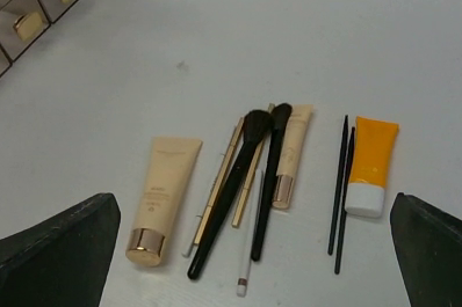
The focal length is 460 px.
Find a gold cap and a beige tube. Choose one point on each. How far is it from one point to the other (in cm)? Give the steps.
Gold cap: at (145, 242), depth ≈ 39.4 cm
Beige tube: at (174, 153), depth ≈ 47.3 cm
Gap in the image plane ≈ 7.6 cm
Depth gap = 47.3 − 39.4 = 7.9 cm
Straight-line distance = √(gap in the image plane² + depth gap²) = √(7.6² + 7.9²) = 11.0 cm
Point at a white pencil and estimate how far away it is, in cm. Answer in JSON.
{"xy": [259, 173], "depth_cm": 46.1}
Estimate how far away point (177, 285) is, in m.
0.404
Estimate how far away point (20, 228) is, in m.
0.442
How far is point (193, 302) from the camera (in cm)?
39.4
